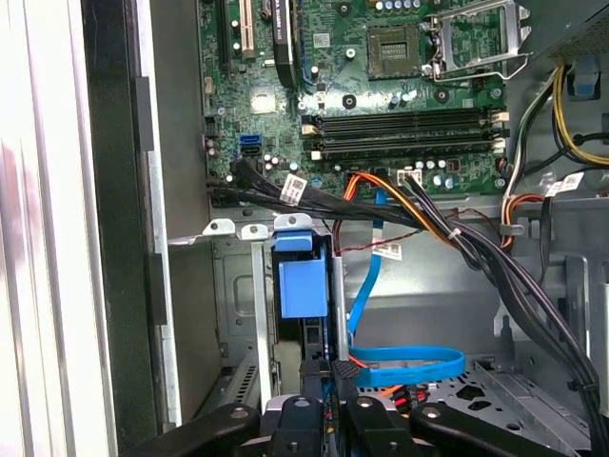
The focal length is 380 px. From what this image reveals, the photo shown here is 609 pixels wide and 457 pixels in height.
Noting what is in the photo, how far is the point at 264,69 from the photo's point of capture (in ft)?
1.019

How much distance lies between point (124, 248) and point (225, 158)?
6.63 inches

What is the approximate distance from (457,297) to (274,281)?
216 millimetres

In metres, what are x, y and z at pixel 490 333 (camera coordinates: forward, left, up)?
(0.328, -0.165, -0.088)

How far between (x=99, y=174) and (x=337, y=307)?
123 millimetres

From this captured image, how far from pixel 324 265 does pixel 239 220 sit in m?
0.168

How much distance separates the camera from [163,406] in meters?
0.167

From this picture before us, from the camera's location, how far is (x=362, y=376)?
0.163 m

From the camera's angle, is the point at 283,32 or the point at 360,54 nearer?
the point at 283,32

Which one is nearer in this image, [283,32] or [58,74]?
[283,32]

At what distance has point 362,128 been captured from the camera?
303 millimetres

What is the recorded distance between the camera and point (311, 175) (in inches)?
12.27

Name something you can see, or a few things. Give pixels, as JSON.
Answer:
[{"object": "blue data cable", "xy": [411, 374]}]

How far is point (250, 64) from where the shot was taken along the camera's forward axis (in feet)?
1.019

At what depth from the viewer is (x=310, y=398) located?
11.8 centimetres

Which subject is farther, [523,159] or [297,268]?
[523,159]

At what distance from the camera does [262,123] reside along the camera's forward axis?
312 millimetres

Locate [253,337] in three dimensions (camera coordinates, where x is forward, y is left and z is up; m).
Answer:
(0.332, 0.043, -0.092)
